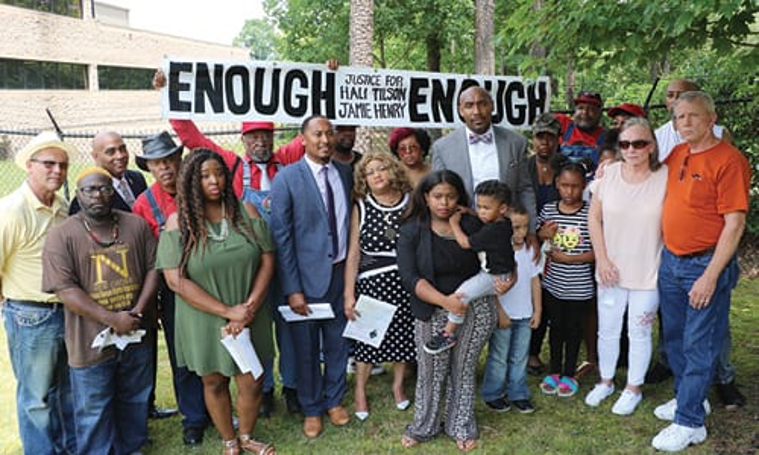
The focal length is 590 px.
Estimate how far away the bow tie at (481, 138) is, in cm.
430.9
